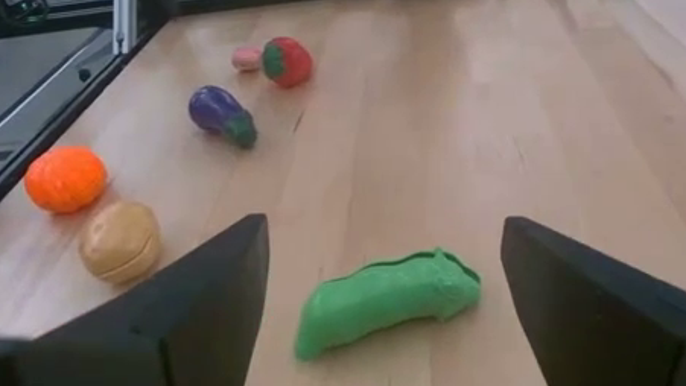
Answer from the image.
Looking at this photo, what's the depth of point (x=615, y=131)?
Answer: 34.0 cm
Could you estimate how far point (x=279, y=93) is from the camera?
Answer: 45.4 cm
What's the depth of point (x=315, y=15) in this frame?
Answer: 59.0 cm
